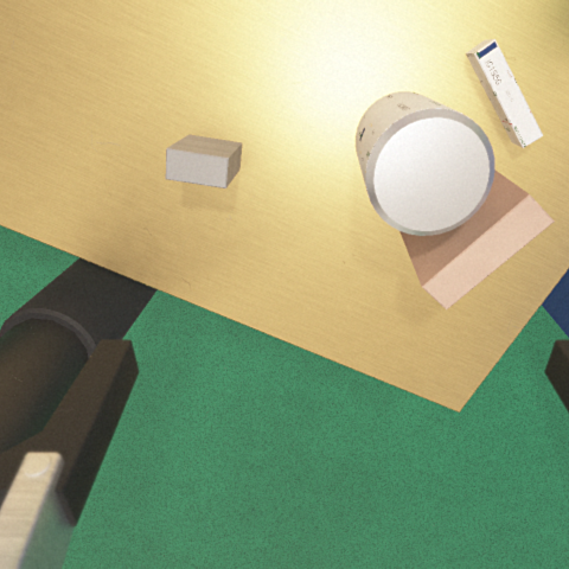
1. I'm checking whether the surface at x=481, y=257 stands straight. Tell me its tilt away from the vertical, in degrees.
90 degrees
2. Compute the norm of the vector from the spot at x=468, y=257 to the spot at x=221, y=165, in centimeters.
16.4 cm
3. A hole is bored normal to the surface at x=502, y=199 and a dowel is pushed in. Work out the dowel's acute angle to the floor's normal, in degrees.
90 degrees
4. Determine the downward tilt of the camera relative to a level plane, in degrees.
64 degrees
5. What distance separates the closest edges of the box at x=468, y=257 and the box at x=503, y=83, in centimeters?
2.3 cm
